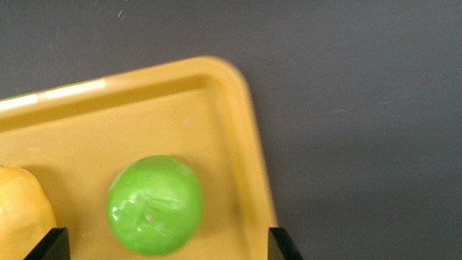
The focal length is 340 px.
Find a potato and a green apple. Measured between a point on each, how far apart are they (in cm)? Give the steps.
Potato: at (5, 217), depth ≈ 23.7 cm
Green apple: at (157, 206), depth ≈ 23.1 cm
Difference across the image ≈ 10.8 cm
Depth difference = 23.7 − 23.1 = 0.6 cm
Distance = √(difference across the image² + depth difference²) = √(10.8² + 0.6²) = 10.8 cm
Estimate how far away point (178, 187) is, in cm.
23.8
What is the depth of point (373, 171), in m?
0.302
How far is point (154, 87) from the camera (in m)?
0.277
